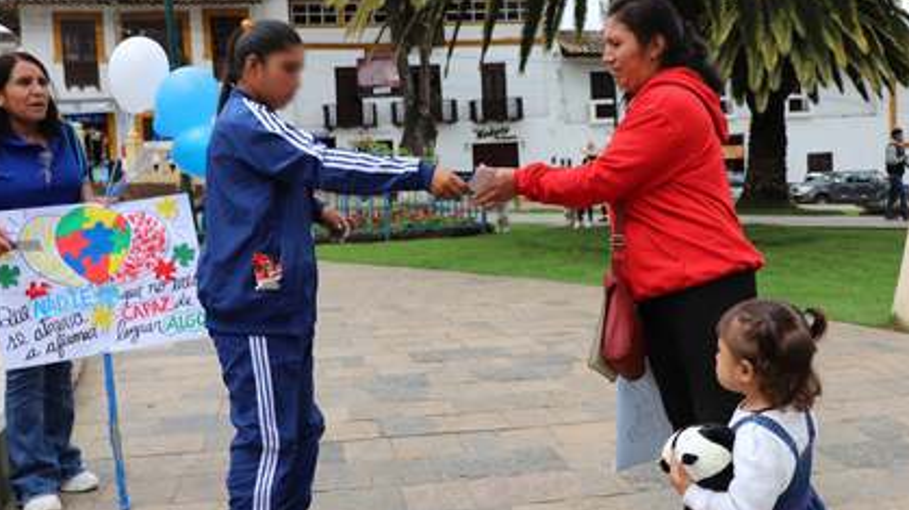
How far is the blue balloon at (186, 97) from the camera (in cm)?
371.1
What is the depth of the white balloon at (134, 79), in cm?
412.1
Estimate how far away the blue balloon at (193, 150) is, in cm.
361.5
